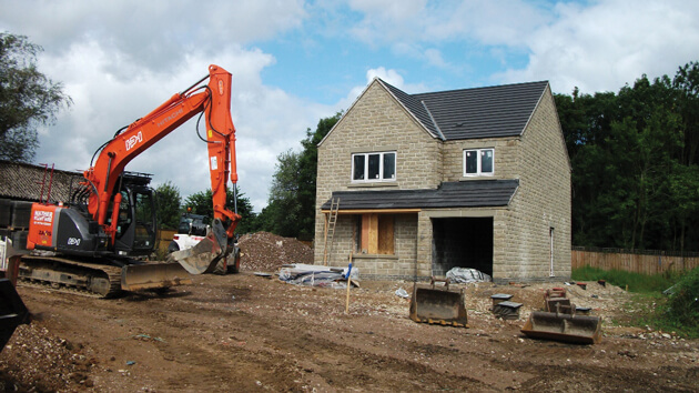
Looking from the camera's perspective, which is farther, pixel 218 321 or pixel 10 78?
pixel 10 78

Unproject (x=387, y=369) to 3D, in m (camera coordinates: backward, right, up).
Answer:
(-8.60, 0.57, -2.57)

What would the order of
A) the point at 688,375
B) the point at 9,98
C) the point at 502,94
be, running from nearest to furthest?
the point at 688,375 → the point at 502,94 → the point at 9,98

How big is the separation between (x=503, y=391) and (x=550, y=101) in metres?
21.4

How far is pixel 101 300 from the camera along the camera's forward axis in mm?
13844

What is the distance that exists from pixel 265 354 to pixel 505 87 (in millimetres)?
20363

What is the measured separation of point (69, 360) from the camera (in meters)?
7.55

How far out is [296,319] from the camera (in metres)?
12.8

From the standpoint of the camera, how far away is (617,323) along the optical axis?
1495 centimetres

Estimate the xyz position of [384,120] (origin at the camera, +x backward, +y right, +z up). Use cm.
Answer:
(-2442, 148, 322)

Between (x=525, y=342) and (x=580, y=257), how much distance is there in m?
24.5

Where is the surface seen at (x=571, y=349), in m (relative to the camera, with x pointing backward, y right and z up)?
(-10.91, 4.20, -2.88)

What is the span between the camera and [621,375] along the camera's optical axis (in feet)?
28.9

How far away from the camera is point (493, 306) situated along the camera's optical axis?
615 inches

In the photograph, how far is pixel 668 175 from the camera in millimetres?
39812

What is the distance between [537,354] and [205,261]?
7.14m

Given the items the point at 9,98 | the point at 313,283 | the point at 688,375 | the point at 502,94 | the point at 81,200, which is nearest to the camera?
the point at 688,375

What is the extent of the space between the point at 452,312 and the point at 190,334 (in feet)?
19.6

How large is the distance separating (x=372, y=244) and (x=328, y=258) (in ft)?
6.69

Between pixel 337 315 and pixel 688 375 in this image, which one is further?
pixel 337 315

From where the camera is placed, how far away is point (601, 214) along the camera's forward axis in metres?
44.9

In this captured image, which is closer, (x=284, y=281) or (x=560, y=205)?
(x=284, y=281)

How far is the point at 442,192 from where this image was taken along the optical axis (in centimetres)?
2283
